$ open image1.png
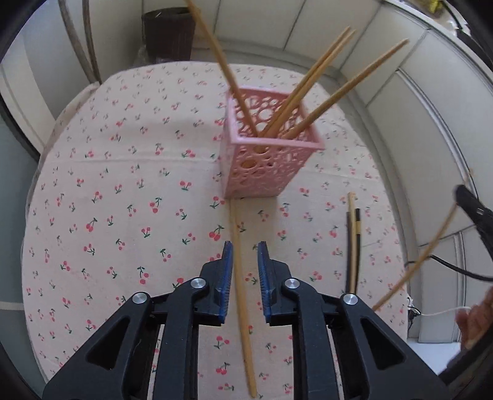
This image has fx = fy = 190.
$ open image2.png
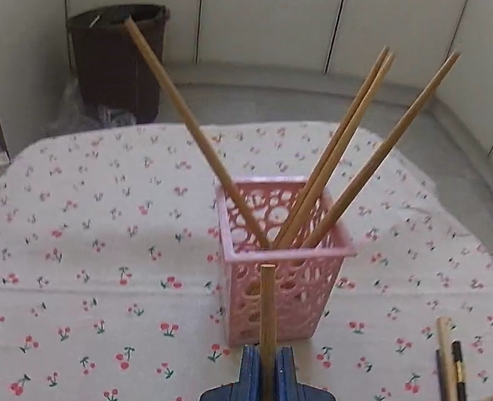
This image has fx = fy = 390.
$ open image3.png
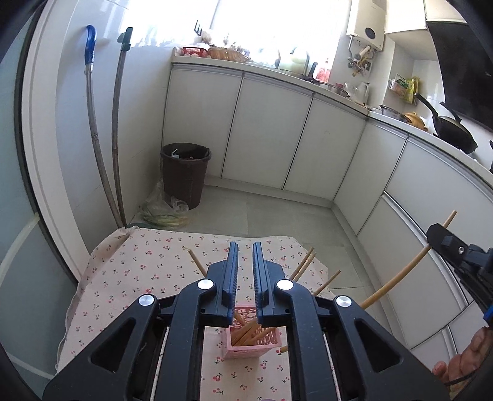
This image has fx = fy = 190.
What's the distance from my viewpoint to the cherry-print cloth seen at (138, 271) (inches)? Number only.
13.8
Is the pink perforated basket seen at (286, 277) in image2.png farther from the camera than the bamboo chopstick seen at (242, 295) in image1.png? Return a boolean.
True
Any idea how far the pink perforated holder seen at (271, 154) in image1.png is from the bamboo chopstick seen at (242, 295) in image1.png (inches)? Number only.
5.5
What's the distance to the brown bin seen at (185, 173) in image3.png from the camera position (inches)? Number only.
32.8
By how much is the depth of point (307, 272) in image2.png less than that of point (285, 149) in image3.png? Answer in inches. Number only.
33.2
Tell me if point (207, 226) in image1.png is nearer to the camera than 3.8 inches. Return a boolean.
False
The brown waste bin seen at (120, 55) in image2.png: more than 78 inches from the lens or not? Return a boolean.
False
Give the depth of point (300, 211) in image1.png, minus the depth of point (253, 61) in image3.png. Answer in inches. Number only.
-39.6
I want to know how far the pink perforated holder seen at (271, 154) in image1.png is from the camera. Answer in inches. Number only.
5.8
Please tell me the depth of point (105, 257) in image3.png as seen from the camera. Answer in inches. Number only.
14.5
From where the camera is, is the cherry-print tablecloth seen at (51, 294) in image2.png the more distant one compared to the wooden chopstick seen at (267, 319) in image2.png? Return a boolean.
True
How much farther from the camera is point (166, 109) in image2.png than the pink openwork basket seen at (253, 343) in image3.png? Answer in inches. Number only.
33.3
